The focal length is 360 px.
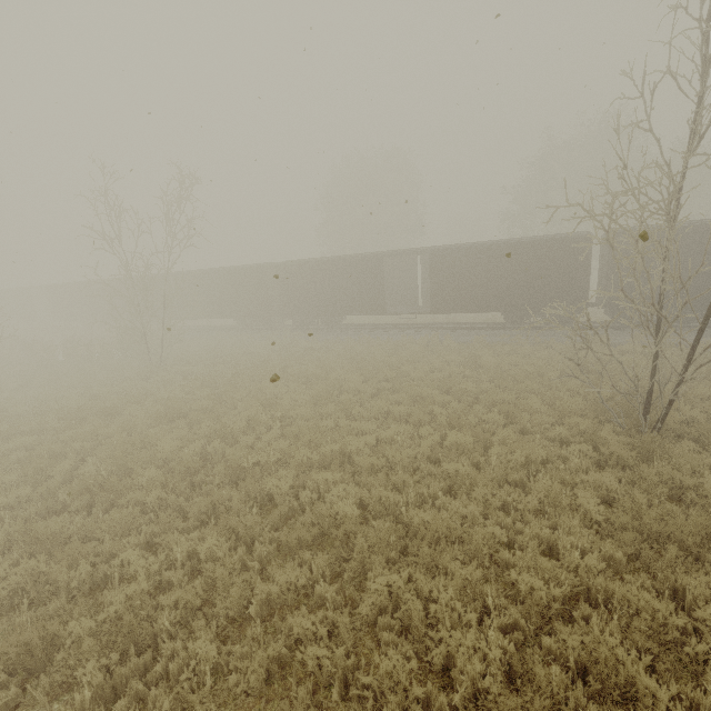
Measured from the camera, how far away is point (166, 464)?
335 inches

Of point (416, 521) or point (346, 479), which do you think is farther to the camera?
point (346, 479)

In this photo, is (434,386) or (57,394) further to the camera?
(57,394)

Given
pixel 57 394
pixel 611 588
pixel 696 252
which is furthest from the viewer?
pixel 696 252

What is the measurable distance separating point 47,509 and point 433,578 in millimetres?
7917

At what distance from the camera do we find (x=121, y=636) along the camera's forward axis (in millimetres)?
4426

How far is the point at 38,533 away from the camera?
245 inches

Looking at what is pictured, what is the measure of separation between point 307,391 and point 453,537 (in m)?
8.24

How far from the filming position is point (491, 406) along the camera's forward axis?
1089cm

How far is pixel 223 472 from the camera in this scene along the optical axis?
804 centimetres

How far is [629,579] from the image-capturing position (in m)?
4.95

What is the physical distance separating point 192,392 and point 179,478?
22.7 ft

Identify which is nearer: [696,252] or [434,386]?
[434,386]

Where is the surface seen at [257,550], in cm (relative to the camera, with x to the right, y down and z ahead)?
(-162, 320, 584)

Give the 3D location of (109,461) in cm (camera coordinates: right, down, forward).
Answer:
(-601, 259, 868)

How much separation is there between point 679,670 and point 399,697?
310 cm

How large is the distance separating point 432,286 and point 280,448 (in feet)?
49.2

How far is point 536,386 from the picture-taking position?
1167 centimetres

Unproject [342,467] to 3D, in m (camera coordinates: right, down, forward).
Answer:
(-0.28, 2.47, 7.86)

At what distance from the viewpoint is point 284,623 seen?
4.60 metres

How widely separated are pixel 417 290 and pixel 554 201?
20035 millimetres

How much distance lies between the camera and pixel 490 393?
1109 centimetres

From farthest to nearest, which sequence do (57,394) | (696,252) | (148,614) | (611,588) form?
1. (696,252)
2. (57,394)
3. (148,614)
4. (611,588)
